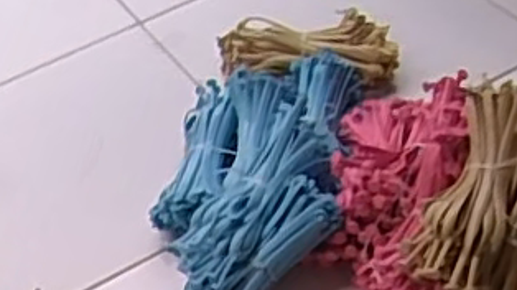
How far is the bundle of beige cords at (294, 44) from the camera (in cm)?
113.8
